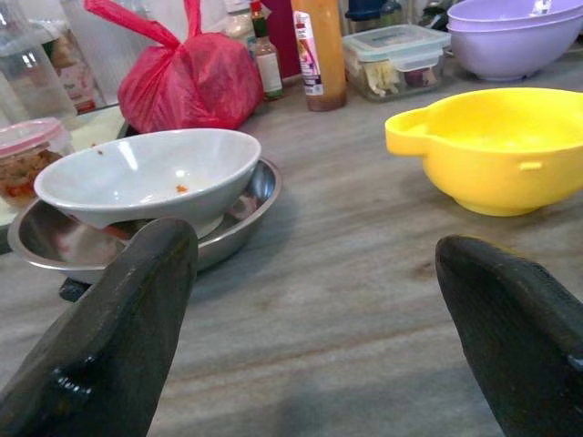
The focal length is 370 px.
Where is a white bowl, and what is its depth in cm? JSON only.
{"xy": [187, 175], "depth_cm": 30.2}
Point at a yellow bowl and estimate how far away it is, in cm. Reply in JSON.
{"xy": [521, 140], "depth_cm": 25.5}
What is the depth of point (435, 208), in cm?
25.2
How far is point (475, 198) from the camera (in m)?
0.216
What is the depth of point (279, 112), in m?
0.486
